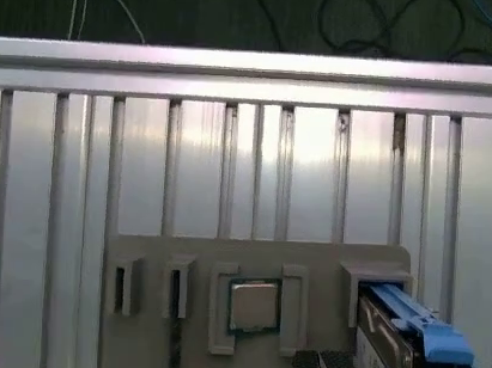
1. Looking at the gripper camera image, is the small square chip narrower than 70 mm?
Yes.
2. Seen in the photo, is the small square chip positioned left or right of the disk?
Left.
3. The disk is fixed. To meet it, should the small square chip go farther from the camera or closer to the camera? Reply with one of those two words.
Closer.
